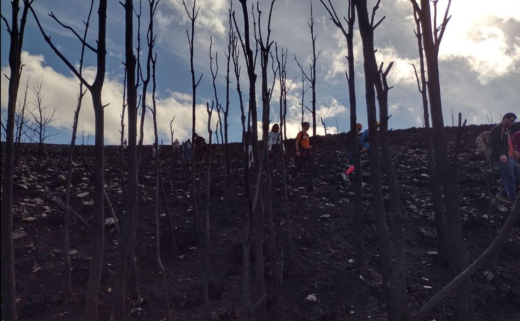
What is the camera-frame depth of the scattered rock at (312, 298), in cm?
450.8
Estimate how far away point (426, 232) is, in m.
6.586
